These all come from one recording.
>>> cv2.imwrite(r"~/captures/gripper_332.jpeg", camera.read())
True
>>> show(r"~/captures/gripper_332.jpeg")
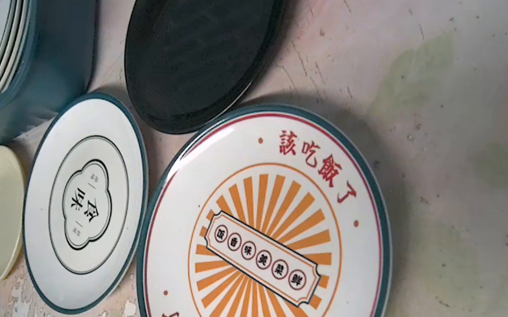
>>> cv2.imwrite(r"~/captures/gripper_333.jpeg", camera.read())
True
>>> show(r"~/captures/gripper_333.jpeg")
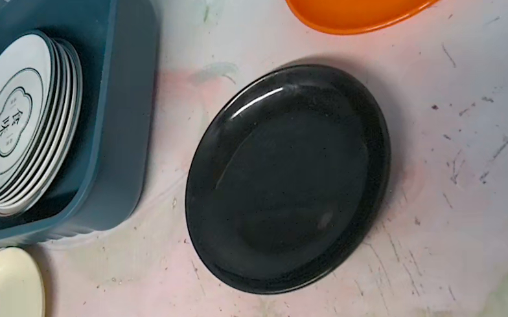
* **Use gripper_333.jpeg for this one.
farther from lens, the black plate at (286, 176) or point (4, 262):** Point (4, 262)
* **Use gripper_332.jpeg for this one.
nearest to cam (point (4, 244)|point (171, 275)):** Point (171, 275)
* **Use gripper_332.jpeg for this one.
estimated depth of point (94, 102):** 38.8 cm
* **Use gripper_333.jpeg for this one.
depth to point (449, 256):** 25.3 cm
